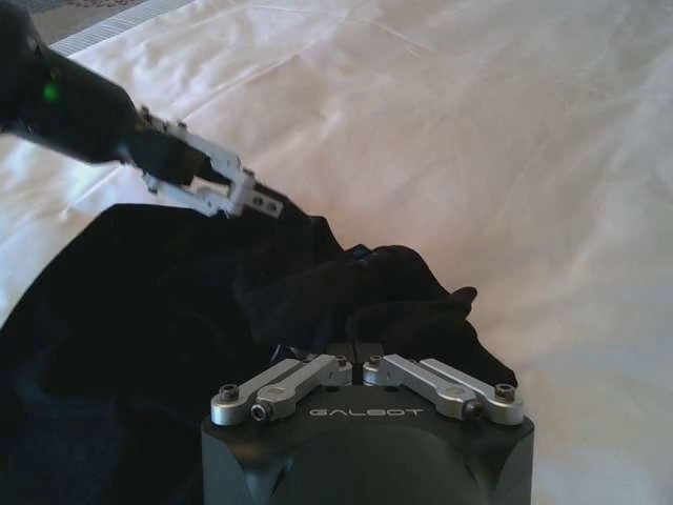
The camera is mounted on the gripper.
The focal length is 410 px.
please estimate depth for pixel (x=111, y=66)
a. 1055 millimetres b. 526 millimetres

b.

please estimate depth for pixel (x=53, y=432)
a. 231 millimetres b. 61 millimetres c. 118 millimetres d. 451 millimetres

a.

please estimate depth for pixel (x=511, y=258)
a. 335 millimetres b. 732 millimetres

a.

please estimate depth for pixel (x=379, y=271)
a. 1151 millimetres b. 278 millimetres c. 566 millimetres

b.

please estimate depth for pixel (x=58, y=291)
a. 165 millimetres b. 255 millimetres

b.

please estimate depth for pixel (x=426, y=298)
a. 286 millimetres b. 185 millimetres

a.

